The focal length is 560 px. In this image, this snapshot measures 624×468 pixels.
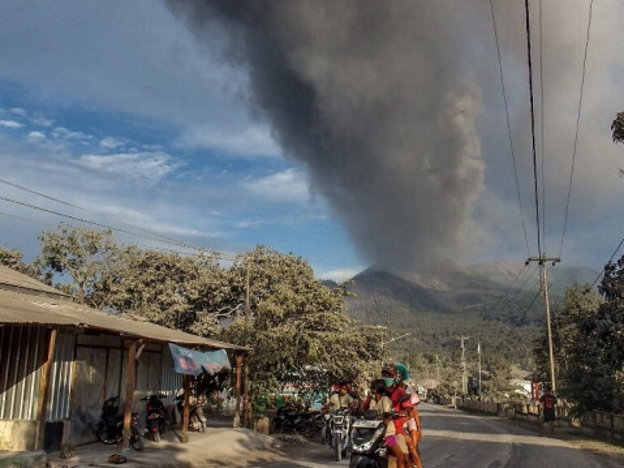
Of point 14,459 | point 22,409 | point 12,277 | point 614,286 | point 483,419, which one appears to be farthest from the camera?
point 483,419

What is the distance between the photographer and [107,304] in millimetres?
32768

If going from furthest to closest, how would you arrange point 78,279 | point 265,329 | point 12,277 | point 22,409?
point 78,279, point 265,329, point 12,277, point 22,409

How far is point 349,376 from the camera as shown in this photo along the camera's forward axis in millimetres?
23809

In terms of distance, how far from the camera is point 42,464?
10730mm

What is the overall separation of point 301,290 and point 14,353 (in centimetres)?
1329

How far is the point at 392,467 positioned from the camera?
8.80 metres

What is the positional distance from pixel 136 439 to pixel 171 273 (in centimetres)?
2194

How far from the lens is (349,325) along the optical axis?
2560 cm

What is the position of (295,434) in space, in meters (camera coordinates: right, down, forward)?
(-0.62, 7.42, 20.58)

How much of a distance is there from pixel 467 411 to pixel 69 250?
145 feet

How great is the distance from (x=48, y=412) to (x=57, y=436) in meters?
0.61

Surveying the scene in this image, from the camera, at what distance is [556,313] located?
48.4 meters

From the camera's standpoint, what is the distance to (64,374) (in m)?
13.8

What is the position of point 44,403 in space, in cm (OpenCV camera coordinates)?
(-544, 346, 1160)

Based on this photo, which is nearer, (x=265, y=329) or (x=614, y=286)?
(x=614, y=286)

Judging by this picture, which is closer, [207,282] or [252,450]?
[252,450]

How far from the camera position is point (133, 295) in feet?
110

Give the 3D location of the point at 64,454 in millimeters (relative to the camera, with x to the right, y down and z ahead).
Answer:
(-5294, 4719, 12164)

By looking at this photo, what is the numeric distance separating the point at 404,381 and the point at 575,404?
1068 inches

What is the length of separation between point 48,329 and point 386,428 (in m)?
8.10

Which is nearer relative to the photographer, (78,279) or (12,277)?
(12,277)

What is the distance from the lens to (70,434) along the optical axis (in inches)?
537
